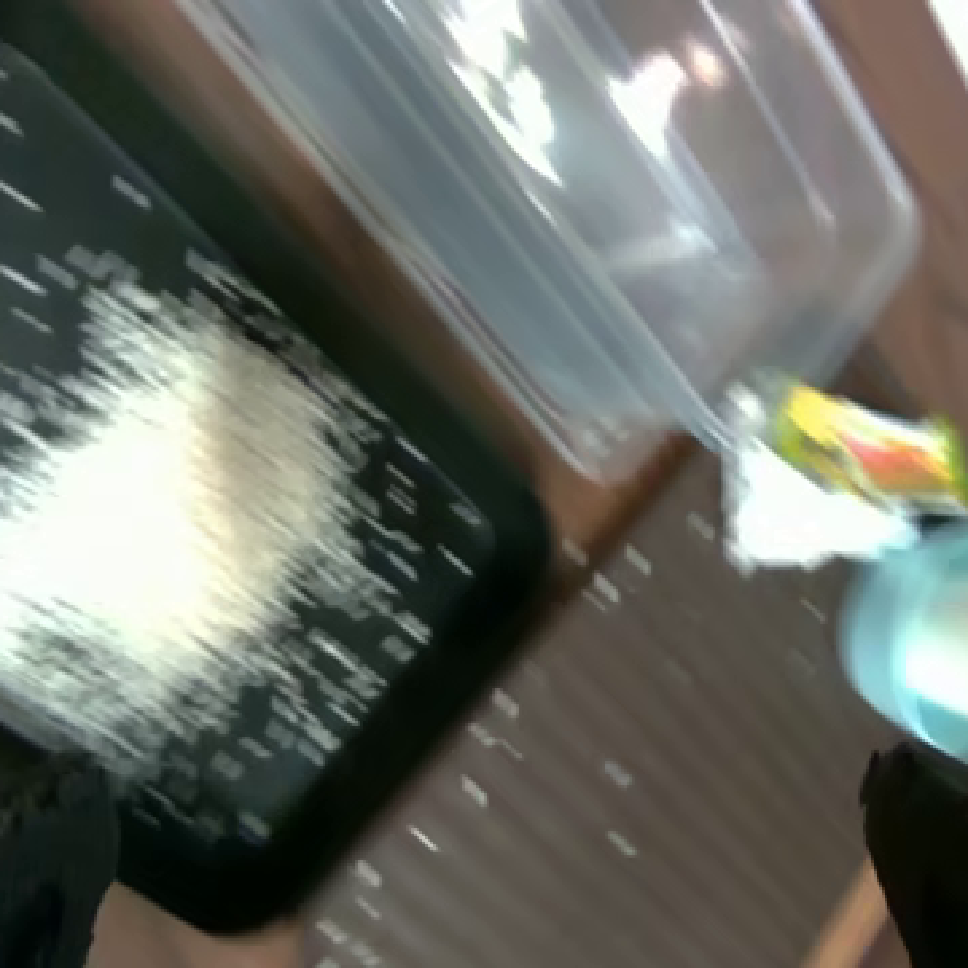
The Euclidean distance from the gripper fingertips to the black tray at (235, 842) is 0.262 metres.
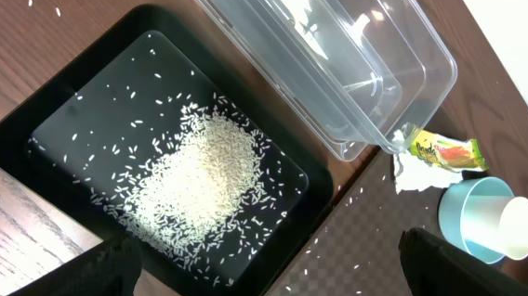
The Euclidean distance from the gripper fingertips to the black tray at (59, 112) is 0.266 metres.
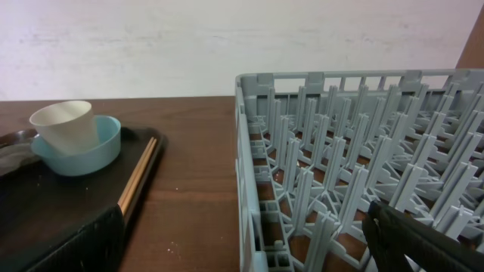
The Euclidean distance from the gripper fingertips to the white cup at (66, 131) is 0.328 metres.
